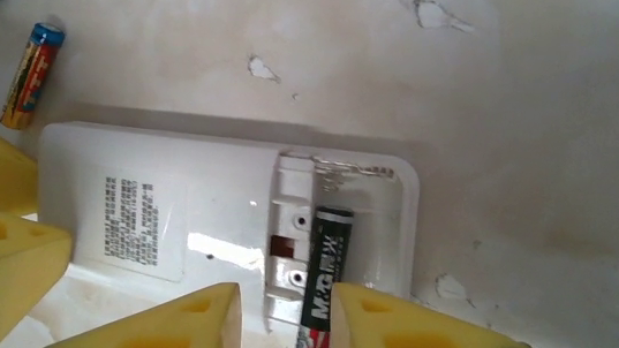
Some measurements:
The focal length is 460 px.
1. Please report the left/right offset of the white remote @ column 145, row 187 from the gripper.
42 mm to the left.
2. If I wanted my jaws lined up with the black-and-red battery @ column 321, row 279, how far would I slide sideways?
9 mm to the right.
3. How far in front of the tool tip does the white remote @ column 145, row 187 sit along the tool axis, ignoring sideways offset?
About 47 mm.
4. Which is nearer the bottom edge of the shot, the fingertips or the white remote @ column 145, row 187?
The fingertips.
